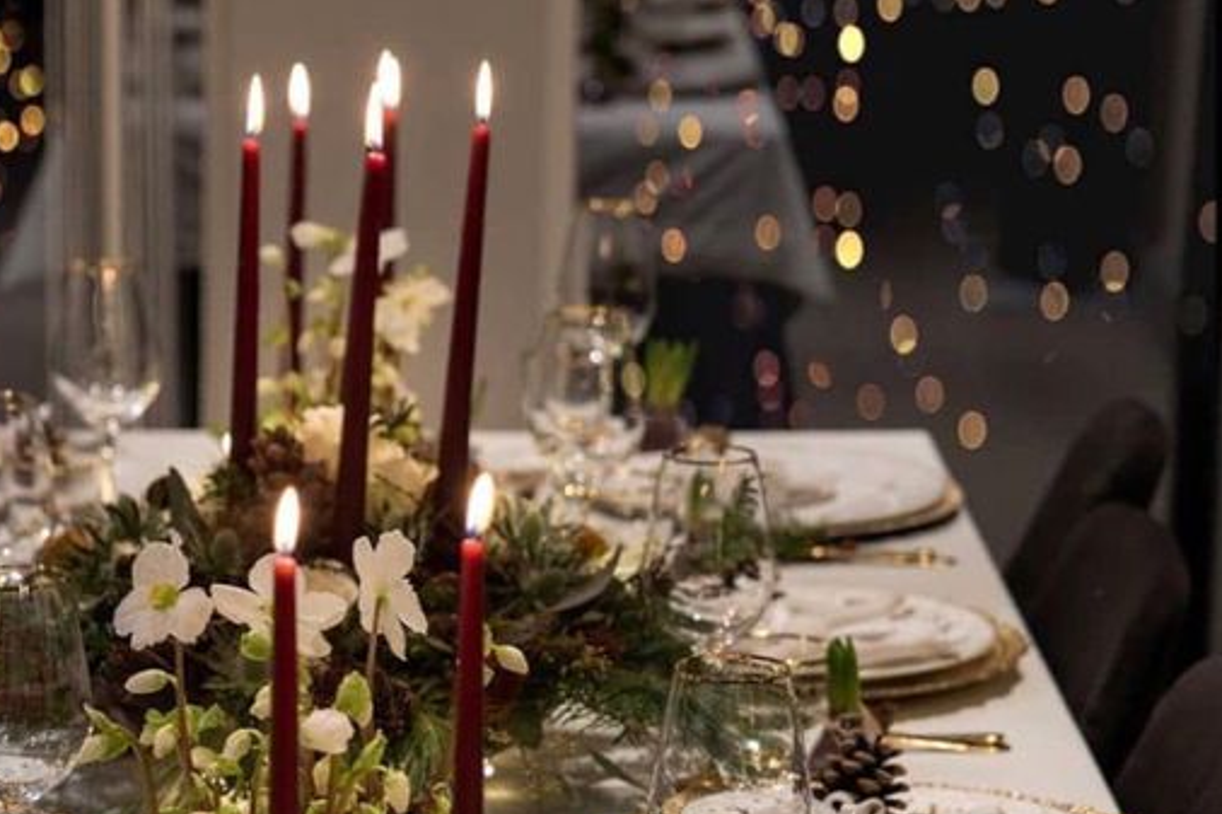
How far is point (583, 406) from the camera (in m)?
3.104
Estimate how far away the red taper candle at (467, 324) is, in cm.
218.4
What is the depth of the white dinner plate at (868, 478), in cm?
335.9
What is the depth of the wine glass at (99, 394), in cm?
312.7
